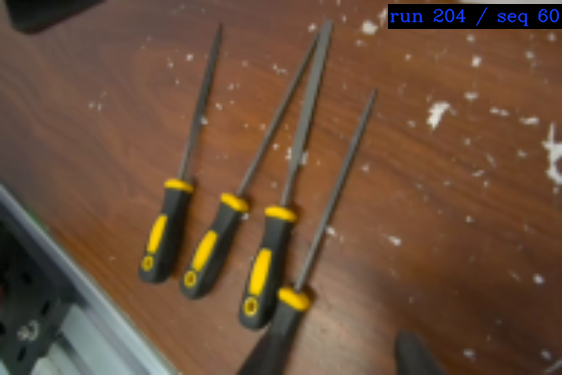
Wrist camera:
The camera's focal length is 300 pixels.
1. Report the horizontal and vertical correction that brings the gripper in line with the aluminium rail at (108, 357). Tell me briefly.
About 153 mm left and 108 mm down.
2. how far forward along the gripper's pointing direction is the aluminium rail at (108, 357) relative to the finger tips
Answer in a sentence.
I'd say 72 mm.
